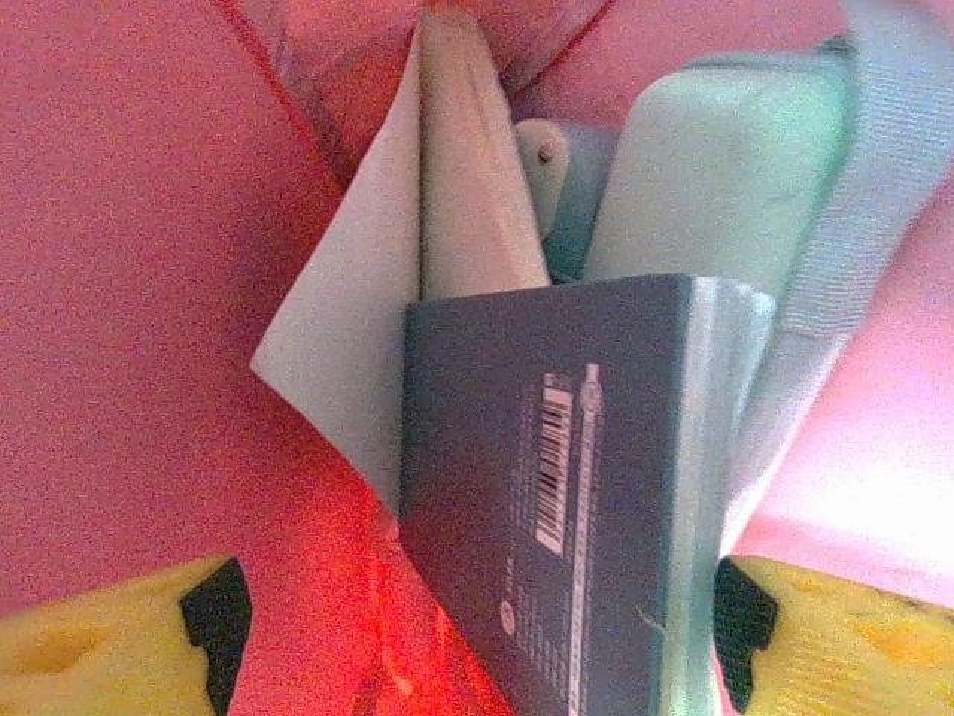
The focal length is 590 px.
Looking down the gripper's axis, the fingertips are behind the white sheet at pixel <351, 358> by 10.2 cm.
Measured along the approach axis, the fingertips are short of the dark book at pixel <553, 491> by 2.2 cm.
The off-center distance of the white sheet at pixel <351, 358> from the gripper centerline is 4.1 cm left.
